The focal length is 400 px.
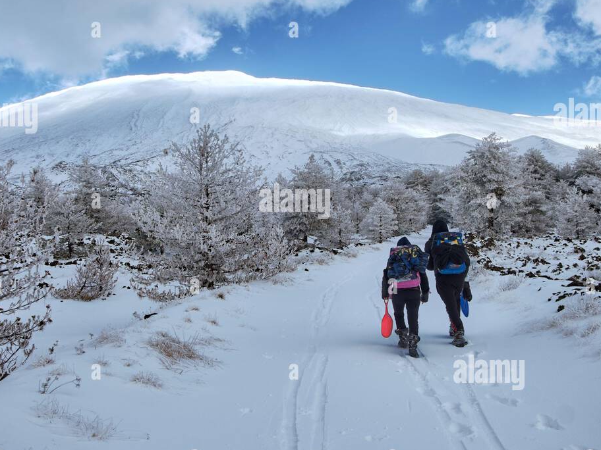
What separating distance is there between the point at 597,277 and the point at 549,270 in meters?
2.20

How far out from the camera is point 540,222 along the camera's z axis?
42242 mm

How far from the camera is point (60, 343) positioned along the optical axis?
8.93m

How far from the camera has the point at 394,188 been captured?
57502mm

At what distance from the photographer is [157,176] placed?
43.6 ft

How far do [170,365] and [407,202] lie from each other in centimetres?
5474

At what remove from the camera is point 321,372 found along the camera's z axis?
20.1 feet

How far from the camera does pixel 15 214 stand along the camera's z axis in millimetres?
6148

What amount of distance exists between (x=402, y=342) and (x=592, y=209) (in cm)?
3417

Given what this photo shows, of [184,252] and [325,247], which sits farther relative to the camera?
[325,247]

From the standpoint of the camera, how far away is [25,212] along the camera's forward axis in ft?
20.7

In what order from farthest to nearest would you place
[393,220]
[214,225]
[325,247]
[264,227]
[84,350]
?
[393,220] → [325,247] → [264,227] → [214,225] → [84,350]

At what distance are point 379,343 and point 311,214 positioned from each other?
2203cm

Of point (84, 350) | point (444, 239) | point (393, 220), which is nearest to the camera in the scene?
point (84, 350)

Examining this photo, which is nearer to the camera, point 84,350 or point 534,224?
point 84,350

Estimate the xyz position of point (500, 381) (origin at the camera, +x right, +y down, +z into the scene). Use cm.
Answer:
(277, 218, 560)

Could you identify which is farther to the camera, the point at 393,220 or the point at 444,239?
the point at 393,220

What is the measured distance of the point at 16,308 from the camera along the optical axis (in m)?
6.36

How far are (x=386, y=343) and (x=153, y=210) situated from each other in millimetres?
8636

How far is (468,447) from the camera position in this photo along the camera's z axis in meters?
3.86

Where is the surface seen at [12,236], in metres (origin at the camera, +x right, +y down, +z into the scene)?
(-4.38, 0.18, 6.06)

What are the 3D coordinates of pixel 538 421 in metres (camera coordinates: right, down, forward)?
(2.59, 2.15, 4.41)

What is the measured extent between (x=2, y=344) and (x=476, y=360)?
754 cm
